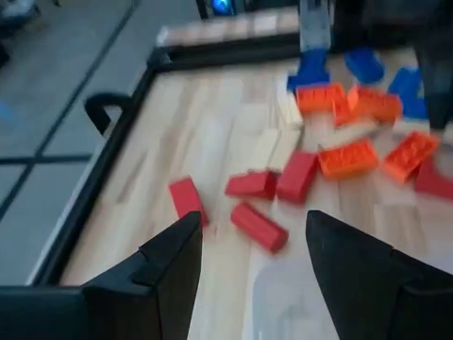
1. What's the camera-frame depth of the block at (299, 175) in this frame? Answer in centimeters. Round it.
around 35 centimeters
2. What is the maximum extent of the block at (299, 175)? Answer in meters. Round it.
around 0.07 meters
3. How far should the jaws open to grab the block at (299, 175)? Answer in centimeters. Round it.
around 3 centimeters
